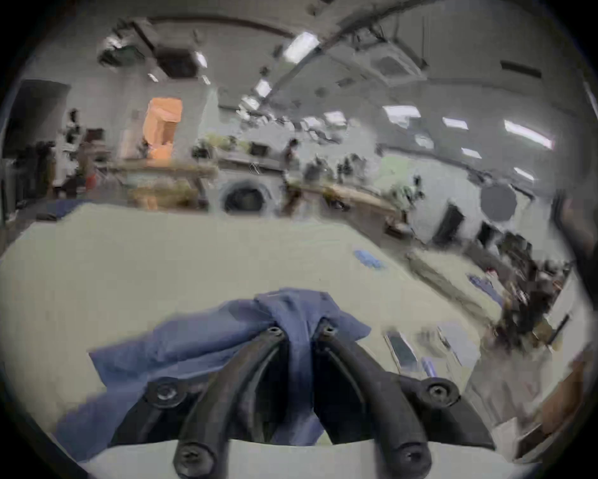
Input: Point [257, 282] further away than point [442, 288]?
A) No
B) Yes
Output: A
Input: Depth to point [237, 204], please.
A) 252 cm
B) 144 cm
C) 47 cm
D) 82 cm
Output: B
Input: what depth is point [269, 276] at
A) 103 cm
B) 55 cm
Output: B
